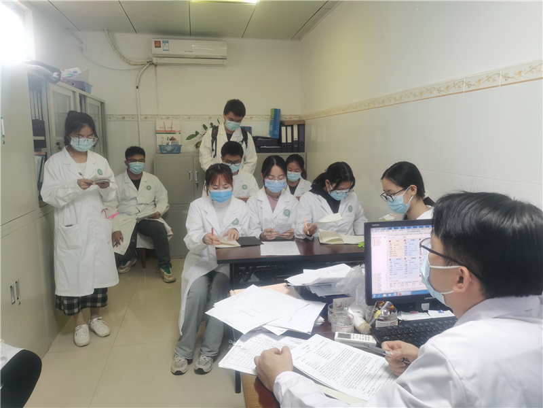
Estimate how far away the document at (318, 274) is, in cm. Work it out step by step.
Edges: (285, 280), (350, 269)
True size ≈ 24.5 cm
Size in the image = √((350 - 285)² + (280 - 269)²) = 66 px
Focal length ≈ 420 px
Distance = focal length · true size / size in the image = 420 · 24.5 / 66 = 155.9 cm
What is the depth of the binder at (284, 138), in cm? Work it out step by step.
Edges: (283, 124), (284, 152)
True size ≈ 32.5 cm
Size in the image = √((284 - 283)² + (152 - 124)²) = 28 px
Distance = focal length · true size / size in the image = 420 · 32.5 / 28 = 487.5 cm
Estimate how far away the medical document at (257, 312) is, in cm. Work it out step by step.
Edges: (206, 313), (307, 303)
True size ≈ 35.2 cm
Size in the image = √((307 - 206)² + (313 - 303)²) = 101 px
Distance = focal length · true size / size in the image = 420 · 35.2 / 101 = 146.4 cm
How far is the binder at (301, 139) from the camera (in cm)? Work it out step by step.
Edges: (301, 123), (301, 152)
True size ≈ 34.6 cm
Size in the image = 152 - 123 = 29 px
Distance = focal length · true size / size in the image = 420 · 34.6 / 29 = 501.1 cm
